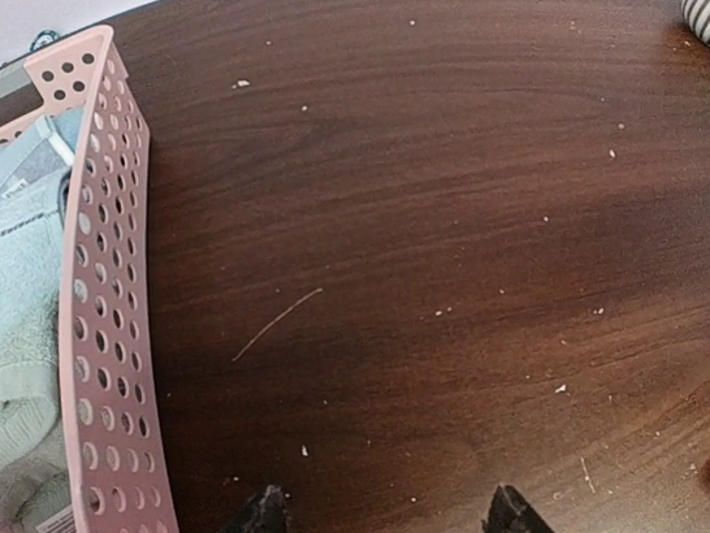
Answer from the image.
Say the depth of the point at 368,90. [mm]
270mm

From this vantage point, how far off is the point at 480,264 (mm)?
214mm

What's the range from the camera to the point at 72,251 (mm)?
132mm

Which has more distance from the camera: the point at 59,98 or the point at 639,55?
The point at 639,55

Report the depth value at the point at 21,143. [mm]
192mm

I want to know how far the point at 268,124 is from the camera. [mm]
261mm

